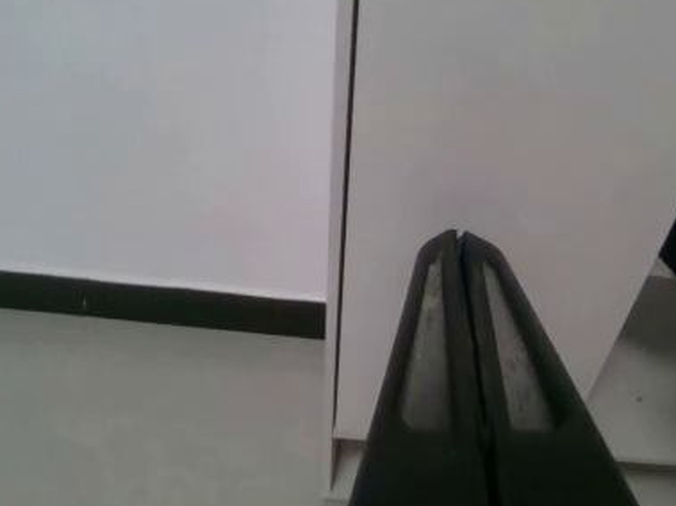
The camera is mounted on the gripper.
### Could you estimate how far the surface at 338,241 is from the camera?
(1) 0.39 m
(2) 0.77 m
1

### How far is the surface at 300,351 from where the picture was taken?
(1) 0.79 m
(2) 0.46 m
1

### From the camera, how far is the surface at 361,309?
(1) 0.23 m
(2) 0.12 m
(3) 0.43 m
3

